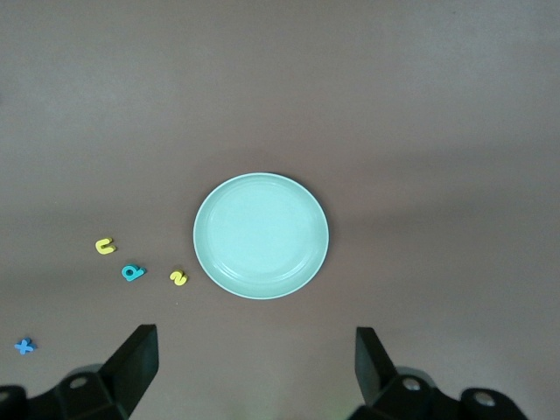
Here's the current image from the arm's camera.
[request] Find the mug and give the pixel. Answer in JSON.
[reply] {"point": null}
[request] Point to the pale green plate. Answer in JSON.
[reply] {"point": [262, 237]}
